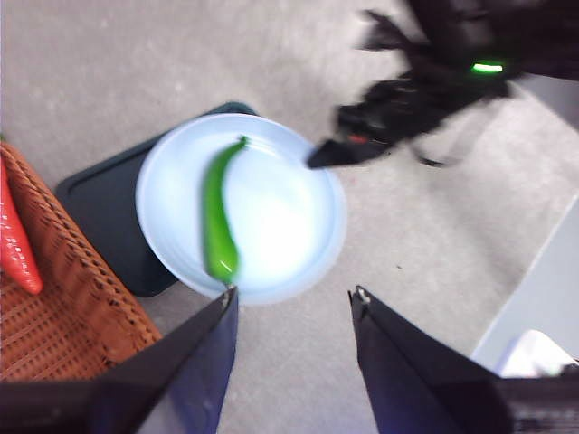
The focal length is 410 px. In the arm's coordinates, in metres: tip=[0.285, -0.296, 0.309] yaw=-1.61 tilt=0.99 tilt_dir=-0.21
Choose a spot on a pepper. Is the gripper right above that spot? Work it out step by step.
Pepper: pixel (217, 217)
Where the gripper would land: (218, 431)
Error right in the image ≈ -0.026 m
Error up in the image ≈ 0.158 m
Image right, in the arm's axes = (cos(yaw), sin(yaw)) = (cos(-1.61), sin(-1.61)) = (-0.039, -0.999)
Image up, in the arm's axes = (-sin(yaw), cos(yaw)) = (0.999, -0.039)
Move = error right * image right + error up * image up = -0.026 * (-0.039, -0.999) + 0.158 * (0.999, -0.039) = (0.159, 0.020) m
New position = tip + move = (0.285, -0.296) + (0.159, 0.020) = (0.444, -0.276) m
Distance to move = sqrt(0.159^2 + 0.020^2) = 0.160 m
Lined up (within 0.02 m)? 0.160 >= 0.02, so no
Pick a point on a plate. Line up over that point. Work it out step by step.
Plate: pixel (289, 226)
Where the gripper would land: (218, 431)
Error right in the image ≈ 0.046 m
Error up in the image ≈ 0.173 m
Image right, in the arm's axes = (cos(yaw), sin(yaw)) = (cos(-1.61), sin(-1.61)) = (-0.039, -0.999)
Image up, in the arm's axes = (-sin(yaw), cos(yaw)) = (0.999, -0.039)
Move = error right * image right + error up * image up = 0.046 * (-0.039, -0.999) + 0.173 * (0.999, -0.039) = (0.171, -0.053) m
New position = tip + move = (0.285, -0.296) + (0.171, -0.053) = (0.456, -0.349) m
Distance to move = sqrt(0.171^2 + (-0.053)^2) = 0.179 m
Lined up to begin with (within 0.02 m)? 0.179 >= 0.02, so no
